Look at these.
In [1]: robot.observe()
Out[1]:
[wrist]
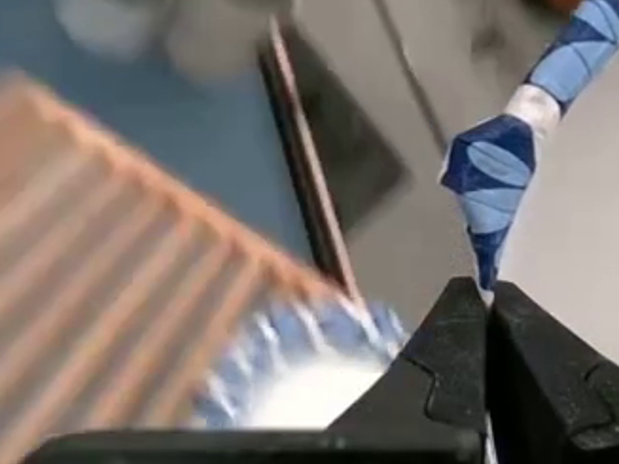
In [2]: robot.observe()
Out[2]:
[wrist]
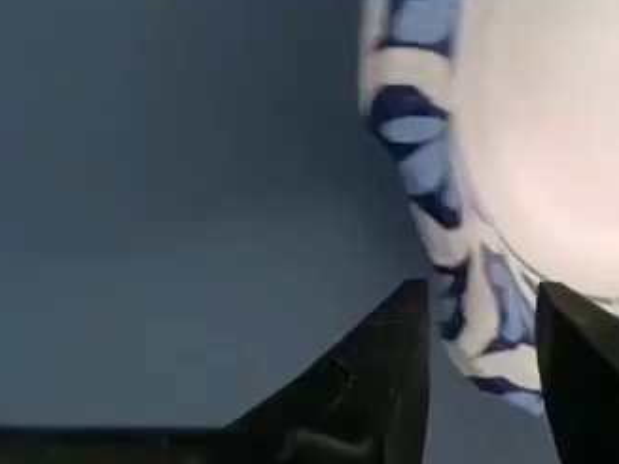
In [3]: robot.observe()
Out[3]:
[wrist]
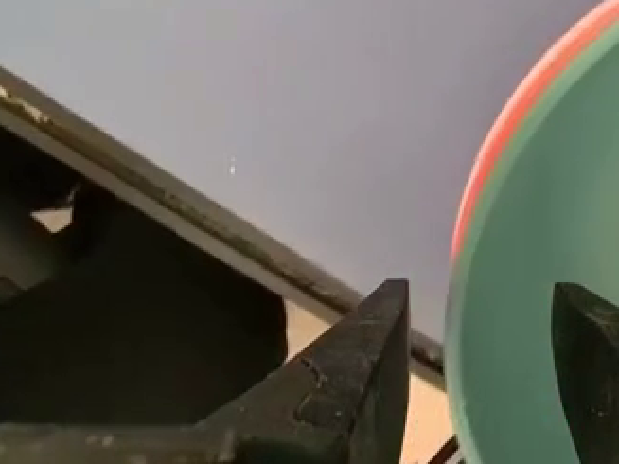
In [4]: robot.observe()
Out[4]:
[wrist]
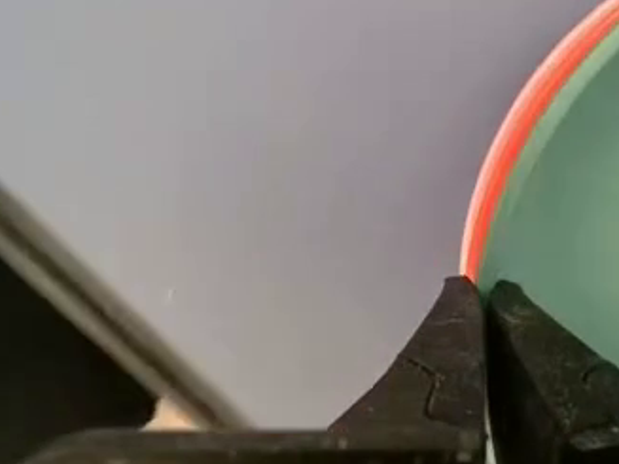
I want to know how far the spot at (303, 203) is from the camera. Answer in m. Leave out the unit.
0.208
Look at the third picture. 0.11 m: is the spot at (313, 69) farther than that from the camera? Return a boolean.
True
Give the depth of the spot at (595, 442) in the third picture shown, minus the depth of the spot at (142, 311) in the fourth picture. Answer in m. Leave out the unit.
-0.150
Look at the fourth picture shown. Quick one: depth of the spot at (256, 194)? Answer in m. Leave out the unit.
0.209
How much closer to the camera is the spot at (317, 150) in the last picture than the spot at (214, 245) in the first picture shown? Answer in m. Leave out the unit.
0.257
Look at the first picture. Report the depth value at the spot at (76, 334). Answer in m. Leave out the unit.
0.388
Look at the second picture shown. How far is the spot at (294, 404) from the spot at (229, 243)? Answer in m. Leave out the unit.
0.067
